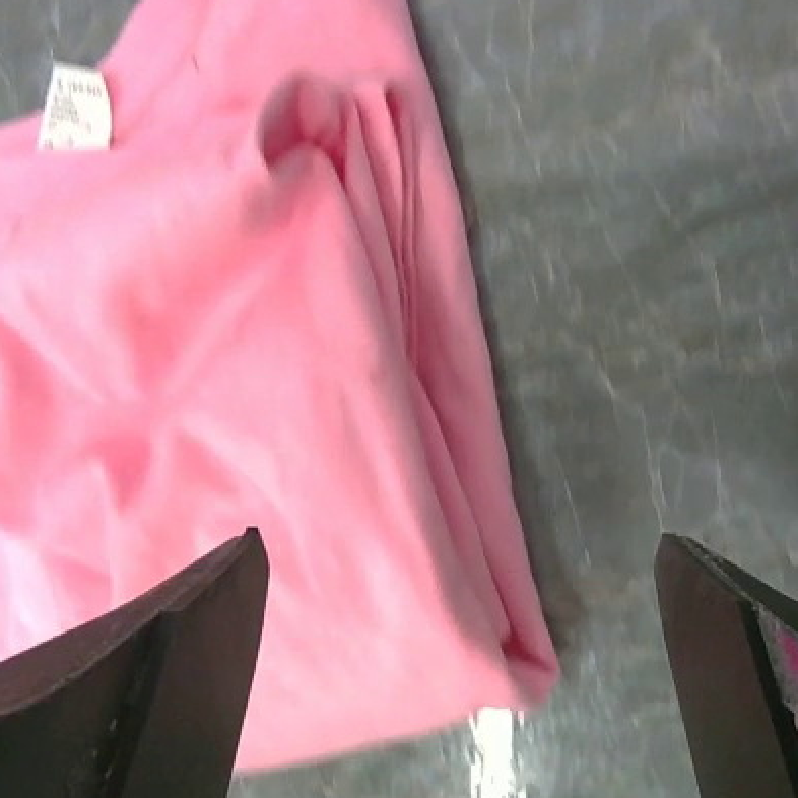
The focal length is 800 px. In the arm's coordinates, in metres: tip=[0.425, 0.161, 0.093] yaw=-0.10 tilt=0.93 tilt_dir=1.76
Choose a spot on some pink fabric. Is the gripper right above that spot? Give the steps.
Pink fabric: at (193, 331)
Spot straight below the gripper: (563, 522)
Error right in the picture ≈ -0.090 m
Error up in the picture ≈ 0.051 m
Picture right, in the arm's axes = (cos(yaw), sin(yaw)) = (cos(-0.10), sin(-0.10)) = (0.995, -0.100)
Picture up, in the arm's axes = (-sin(yaw), cos(yaw)) = (0.100, 0.995)
Move = error right × picture right + error up × picture up = -0.090 × (0.995, -0.100) + 0.051 × (0.100, 0.995) = (-0.084, 0.060) m
New position = tip + move = (0.425, 0.161) + (-0.084, 0.060) = (0.341, 0.221) m
Length of the move = √((-0.084)² + 0.060²) = 0.103 m
Lined up (within 0.02 m)? 0.103 ≥ 0.02, so no
